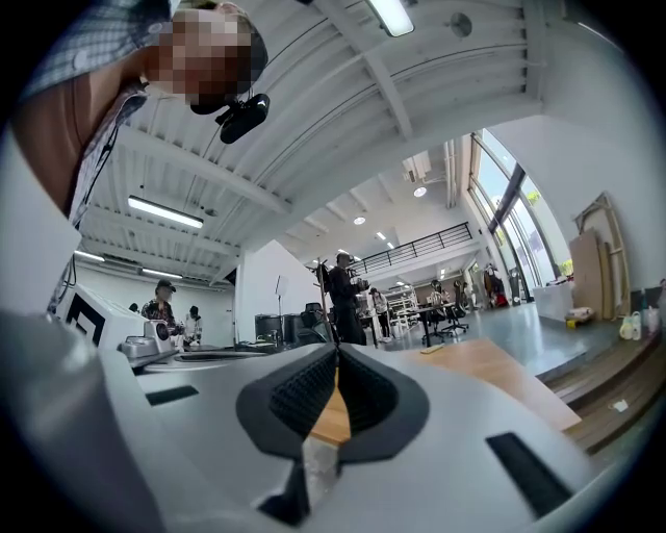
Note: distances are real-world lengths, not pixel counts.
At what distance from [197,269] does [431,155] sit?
25.571 ft

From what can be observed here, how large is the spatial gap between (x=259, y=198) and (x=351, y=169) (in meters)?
1.274

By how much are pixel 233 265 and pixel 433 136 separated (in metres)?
4.539

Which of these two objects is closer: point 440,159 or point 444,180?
point 440,159

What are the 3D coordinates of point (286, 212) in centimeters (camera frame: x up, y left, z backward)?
(84.1, 77.4, -230.4)

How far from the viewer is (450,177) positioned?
410.4cm

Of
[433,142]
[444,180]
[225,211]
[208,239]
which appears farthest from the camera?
[444,180]

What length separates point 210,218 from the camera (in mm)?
2268

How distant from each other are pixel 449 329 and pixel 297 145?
4.155 metres

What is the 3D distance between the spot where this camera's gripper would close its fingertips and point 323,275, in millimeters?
1502

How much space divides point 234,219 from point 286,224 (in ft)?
3.328

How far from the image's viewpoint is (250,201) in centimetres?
213.6

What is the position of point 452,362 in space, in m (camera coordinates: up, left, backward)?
(-0.488, -0.588, -0.619)

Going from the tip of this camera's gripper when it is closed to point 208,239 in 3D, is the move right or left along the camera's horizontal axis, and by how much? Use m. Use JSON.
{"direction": "left", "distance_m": 2.717}

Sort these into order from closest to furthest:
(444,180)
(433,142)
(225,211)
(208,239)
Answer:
1. (433,142)
2. (225,211)
3. (208,239)
4. (444,180)

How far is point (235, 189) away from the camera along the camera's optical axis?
1690 millimetres

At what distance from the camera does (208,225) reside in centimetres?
241.5

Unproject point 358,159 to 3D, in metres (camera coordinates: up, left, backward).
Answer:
(1.325, -0.270, -1.711)

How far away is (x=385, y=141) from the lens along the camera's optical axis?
1508 mm

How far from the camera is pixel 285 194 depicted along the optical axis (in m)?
2.189

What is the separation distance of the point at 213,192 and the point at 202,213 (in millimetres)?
615

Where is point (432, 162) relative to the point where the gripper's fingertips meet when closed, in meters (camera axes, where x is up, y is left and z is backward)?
(3.484, -3.156, -4.033)

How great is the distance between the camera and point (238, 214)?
236.2cm

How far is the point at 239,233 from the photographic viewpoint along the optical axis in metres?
2.861

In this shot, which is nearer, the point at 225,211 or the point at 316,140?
the point at 316,140

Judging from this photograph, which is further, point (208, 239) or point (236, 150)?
point (208, 239)
